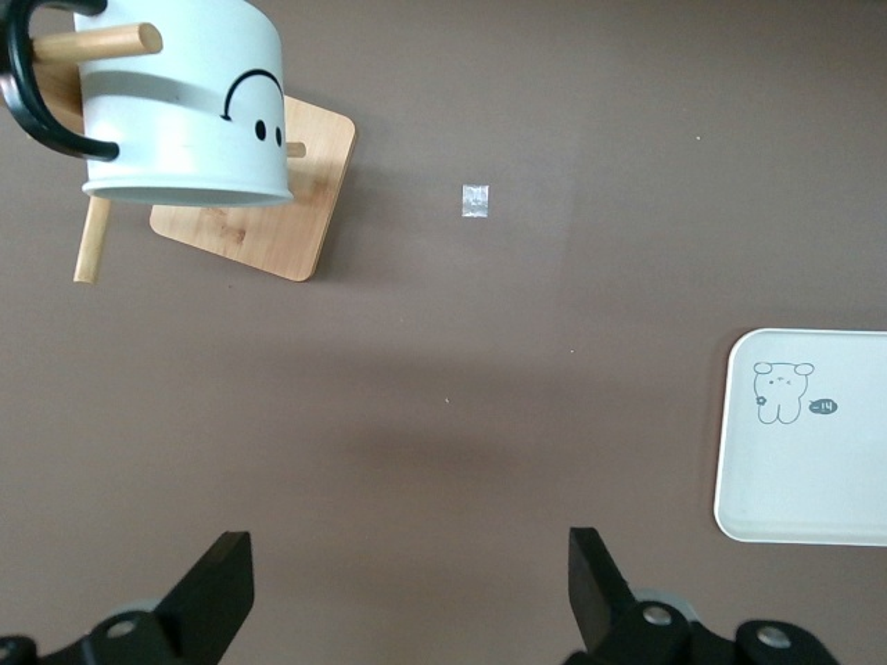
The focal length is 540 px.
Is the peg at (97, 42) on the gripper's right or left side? Left
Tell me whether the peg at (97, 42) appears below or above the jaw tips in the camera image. Above
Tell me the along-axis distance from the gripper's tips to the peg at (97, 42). 33 mm
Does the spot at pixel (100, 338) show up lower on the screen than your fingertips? No
